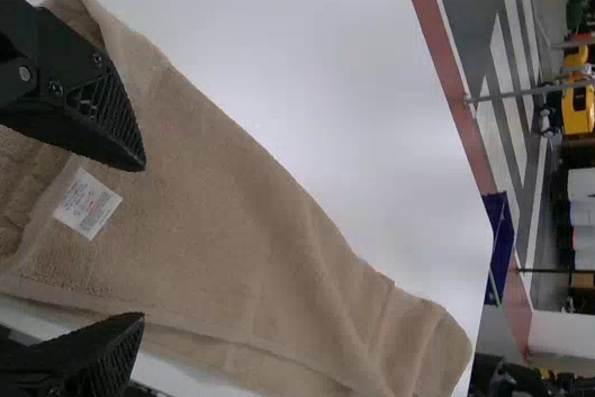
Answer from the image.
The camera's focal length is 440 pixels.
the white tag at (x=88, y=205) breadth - 2.6 cm
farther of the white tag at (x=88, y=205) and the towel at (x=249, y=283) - the towel
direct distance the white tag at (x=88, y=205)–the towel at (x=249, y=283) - 15.0 cm
